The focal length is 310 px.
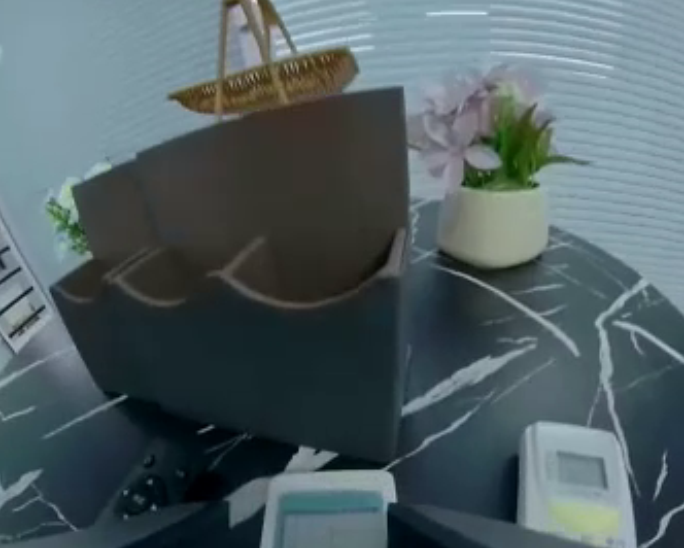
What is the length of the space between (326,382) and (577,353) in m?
0.192

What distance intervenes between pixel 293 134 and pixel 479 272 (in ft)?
0.791

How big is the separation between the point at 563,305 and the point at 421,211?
0.308m

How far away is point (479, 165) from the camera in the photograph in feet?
0.896

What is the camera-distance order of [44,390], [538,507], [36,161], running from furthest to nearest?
[36,161] → [44,390] → [538,507]

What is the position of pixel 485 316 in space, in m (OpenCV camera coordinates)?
(0.119, 0.031, 0.250)

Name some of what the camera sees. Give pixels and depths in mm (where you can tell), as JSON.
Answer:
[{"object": "black remote control", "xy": [139, 497], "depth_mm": 108}, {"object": "small screen", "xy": [579, 476]}, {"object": "table", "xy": [602, 349]}]

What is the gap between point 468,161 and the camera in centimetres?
27.9

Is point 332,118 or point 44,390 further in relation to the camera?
point 44,390

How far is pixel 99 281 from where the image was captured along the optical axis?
21.2cm

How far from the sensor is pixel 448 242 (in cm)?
34.7

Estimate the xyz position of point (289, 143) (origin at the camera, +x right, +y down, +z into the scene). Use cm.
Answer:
(-2.4, -6.4, 15.1)

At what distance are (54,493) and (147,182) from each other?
220 mm

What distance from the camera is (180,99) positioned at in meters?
0.309

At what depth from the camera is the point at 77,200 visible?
203 mm

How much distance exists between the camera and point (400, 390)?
13.9 cm

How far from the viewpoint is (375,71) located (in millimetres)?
548

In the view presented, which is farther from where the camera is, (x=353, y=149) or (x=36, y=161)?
(x=36, y=161)
